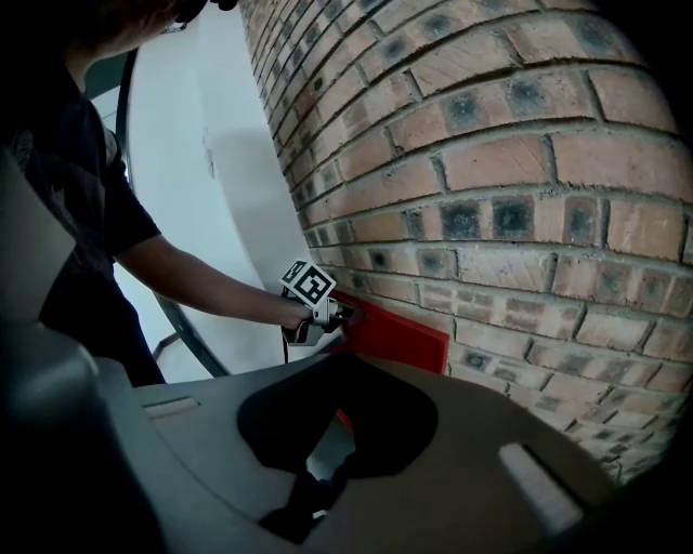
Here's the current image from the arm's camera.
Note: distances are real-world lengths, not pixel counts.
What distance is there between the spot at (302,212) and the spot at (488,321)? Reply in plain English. Measured in 3D, the distance from the spot at (302,212) to the spot at (488,321) is 19.4 in.
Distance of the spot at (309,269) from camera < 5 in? No.
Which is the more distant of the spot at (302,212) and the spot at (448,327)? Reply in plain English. Ranking the spot at (302,212) and the spot at (448,327) by depth, the farther comes out as the spot at (302,212).
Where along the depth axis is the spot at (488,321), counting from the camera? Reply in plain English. Looking through the camera, the spot at (488,321) is about 7.5 in away.
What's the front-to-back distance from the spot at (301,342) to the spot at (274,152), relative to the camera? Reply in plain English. The depth of the spot at (274,152) exceeds that of the spot at (301,342) by 4.8 in.
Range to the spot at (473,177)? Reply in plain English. The depth of the spot at (473,177) is 5.5 in.
